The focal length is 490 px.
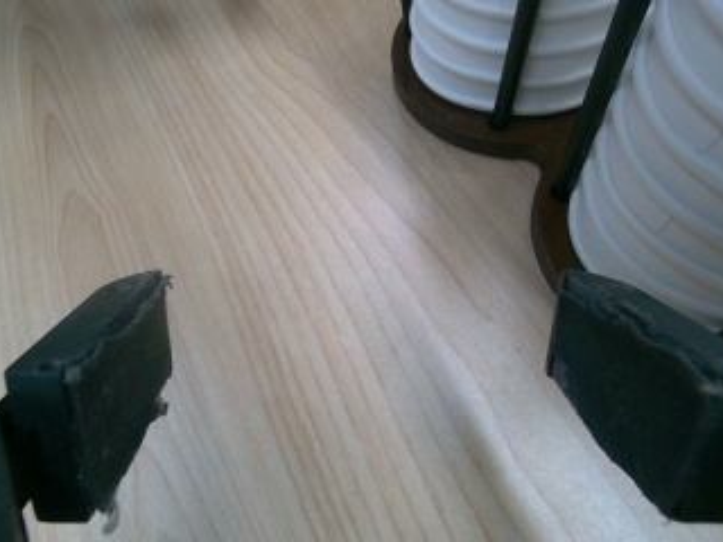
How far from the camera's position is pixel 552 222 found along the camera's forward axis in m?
0.17

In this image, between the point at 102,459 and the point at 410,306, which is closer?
the point at 102,459

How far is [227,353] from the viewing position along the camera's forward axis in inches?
7.00

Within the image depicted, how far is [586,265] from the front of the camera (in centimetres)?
16.2

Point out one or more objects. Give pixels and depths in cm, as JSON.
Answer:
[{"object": "cup stacks", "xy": [701, 170], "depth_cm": 10.8}]

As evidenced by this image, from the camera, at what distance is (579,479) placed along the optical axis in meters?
0.15

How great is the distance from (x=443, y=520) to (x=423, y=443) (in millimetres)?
22

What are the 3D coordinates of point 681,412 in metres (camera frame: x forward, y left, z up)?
(0.069, -0.042, -0.019)

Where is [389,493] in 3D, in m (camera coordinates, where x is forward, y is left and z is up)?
(0.152, -0.008, -0.069)

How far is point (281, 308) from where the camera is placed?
0.602 feet

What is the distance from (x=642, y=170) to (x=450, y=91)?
0.09 metres

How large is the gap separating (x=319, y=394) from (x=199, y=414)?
0.143ft

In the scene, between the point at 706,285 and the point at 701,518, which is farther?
the point at 706,285

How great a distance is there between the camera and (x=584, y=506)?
0.479 ft

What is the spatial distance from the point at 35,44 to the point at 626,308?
1.109 ft

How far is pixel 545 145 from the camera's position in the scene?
0.19 meters

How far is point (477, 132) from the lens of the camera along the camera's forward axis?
0.640ft

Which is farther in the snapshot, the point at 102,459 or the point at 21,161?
the point at 21,161
